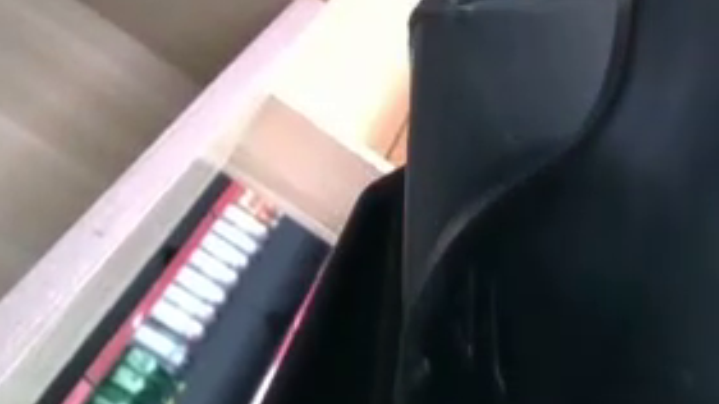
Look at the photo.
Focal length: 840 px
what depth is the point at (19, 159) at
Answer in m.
0.736 m
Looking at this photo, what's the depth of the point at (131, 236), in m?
0.551 m
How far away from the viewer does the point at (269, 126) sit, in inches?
37.4 in
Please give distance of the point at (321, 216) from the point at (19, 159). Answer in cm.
36.0 cm
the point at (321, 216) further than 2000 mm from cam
No
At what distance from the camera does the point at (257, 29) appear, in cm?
85.3 cm
